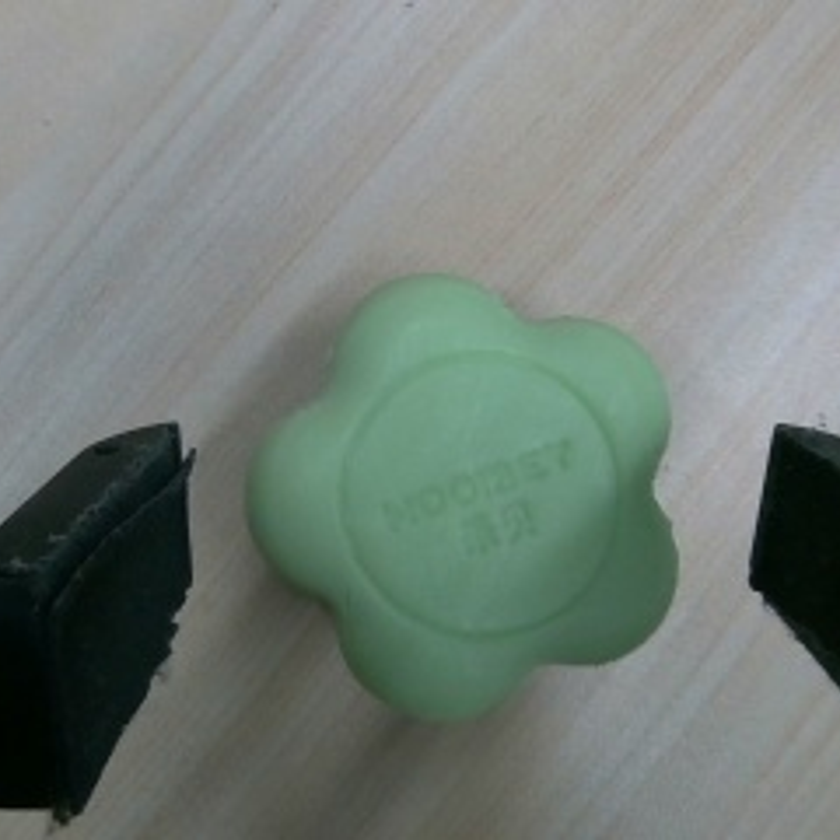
<question>3 centimeters wide hole, the green flower-shaped soap bar pass or not
Reply YES or NO.</question>
<answer>NO</answer>
<question>How far away from the viewer does the green flower-shaped soap bar sit (cm)? Digits only.</question>
<answer>10.3</answer>
